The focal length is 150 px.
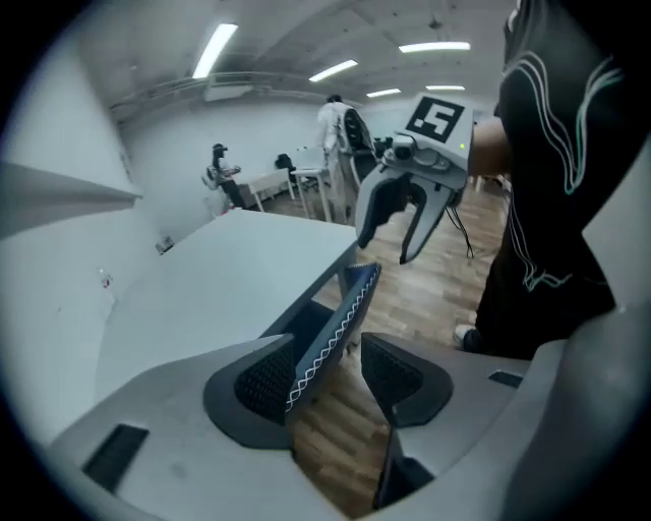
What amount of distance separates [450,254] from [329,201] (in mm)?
1616

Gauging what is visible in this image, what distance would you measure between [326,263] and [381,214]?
0.575 feet

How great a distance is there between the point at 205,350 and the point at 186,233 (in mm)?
3706

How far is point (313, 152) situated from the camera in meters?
1.522

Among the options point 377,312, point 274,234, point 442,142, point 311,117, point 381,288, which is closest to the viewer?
point 442,142

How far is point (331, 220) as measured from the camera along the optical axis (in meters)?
2.052

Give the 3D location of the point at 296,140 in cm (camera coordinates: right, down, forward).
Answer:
(-92.0, -339.3, 369.6)

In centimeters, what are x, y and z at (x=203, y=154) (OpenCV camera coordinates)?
(-258.4, -219.2, 228.0)

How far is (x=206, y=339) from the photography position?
22.5cm

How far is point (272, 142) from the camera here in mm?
3257

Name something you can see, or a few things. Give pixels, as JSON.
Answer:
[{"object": "blue backrest", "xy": [328, 330]}]

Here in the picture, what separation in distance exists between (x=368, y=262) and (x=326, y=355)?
1.321 m

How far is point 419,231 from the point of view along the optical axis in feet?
0.463

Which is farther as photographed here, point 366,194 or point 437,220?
point 366,194

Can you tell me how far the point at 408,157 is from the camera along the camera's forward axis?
14.2 centimetres

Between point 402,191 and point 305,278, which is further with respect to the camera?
point 305,278

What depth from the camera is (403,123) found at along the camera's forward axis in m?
0.127

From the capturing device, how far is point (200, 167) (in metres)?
2.347
